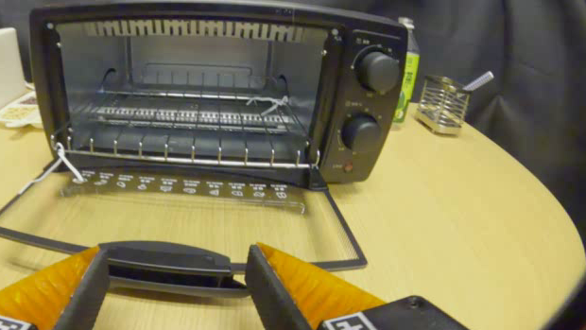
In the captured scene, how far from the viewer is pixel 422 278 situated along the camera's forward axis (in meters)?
0.23

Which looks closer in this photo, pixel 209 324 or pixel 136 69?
pixel 209 324

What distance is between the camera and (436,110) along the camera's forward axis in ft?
1.80

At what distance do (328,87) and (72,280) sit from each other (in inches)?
9.28

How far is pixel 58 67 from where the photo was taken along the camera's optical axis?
196mm

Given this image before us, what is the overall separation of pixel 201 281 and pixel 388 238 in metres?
0.18

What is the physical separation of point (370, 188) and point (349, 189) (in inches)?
1.14

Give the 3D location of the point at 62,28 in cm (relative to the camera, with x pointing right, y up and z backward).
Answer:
(-18.1, 13.2, -18.0)

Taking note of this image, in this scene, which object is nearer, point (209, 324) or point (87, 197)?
point (209, 324)

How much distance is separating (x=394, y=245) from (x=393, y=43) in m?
0.20

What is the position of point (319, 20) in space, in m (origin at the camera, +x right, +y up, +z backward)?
(0.030, 0.125, -0.219)

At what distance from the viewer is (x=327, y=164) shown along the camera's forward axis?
30.0 centimetres

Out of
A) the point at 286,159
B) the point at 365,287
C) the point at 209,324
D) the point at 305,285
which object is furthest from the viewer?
the point at 286,159

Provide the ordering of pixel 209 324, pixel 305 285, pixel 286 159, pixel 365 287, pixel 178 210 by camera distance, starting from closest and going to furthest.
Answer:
pixel 305 285
pixel 209 324
pixel 365 287
pixel 178 210
pixel 286 159

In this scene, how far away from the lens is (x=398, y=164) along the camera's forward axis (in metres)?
0.42

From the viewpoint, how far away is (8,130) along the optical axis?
30.9cm

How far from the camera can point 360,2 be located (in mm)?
682

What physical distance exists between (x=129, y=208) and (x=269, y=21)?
0.21 meters

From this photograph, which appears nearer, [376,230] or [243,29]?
[243,29]

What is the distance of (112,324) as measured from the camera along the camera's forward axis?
14.0cm

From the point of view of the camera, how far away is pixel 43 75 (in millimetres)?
189

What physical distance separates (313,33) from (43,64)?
0.23m

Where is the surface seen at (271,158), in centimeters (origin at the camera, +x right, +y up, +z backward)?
(-2.0, 0.7, -29.7)
